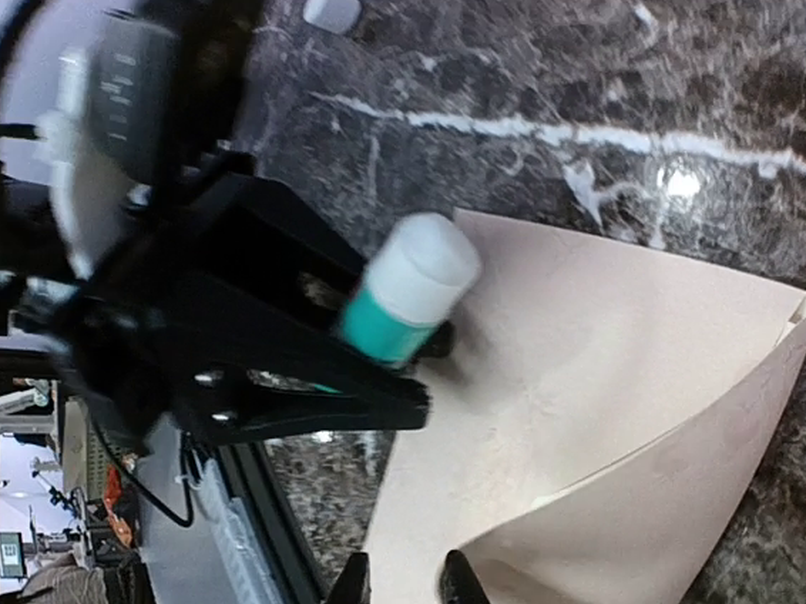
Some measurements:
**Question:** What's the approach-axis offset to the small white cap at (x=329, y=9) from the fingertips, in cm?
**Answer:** 20.9 cm.

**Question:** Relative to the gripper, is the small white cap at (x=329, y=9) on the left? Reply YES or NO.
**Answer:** YES.

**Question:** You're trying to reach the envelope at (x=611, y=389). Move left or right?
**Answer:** Right.

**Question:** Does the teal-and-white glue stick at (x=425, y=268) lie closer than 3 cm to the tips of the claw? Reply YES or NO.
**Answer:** NO.

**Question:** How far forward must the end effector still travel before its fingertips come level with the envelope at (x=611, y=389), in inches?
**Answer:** 1.3 in.

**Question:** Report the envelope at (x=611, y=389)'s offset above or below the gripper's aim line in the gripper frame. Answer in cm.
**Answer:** 2.4 cm up.

